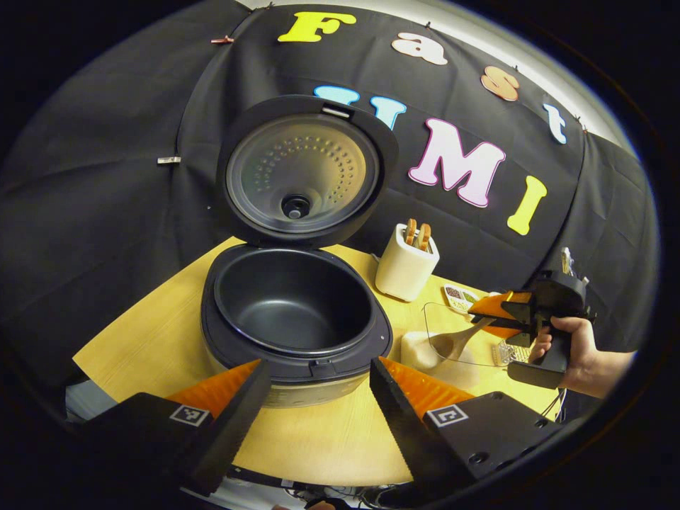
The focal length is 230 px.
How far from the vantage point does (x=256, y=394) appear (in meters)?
0.10

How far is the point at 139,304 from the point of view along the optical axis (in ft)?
0.96

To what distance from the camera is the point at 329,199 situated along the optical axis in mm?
326

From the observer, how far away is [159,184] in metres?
0.62

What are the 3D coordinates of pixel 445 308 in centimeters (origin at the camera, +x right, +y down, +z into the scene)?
(31.9, 17.9, 61.4)

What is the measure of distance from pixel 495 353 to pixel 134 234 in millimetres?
1244

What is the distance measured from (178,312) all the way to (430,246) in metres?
0.63

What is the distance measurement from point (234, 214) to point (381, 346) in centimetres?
26.9

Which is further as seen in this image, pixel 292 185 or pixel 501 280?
pixel 501 280

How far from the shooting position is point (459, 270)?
86.4 cm

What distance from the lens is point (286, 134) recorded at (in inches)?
8.93

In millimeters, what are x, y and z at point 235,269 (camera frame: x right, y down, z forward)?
(-138, 22, 278)

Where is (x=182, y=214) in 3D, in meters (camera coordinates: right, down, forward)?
(-0.635, -0.191, 0.747)

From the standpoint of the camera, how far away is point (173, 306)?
331 mm

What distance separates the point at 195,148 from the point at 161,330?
0.79 metres

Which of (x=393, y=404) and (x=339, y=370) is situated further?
(x=339, y=370)

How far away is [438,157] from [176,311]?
92.0 centimetres

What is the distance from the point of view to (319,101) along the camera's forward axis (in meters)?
0.19

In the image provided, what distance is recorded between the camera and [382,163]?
0.910ft

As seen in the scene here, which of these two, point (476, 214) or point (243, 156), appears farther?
point (476, 214)

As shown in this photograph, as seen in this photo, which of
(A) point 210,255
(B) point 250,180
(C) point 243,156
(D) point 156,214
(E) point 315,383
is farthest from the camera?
(D) point 156,214

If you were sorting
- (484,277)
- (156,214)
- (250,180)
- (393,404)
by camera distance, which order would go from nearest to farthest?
1. (393,404)
2. (250,180)
3. (156,214)
4. (484,277)

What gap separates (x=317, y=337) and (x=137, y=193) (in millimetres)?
804
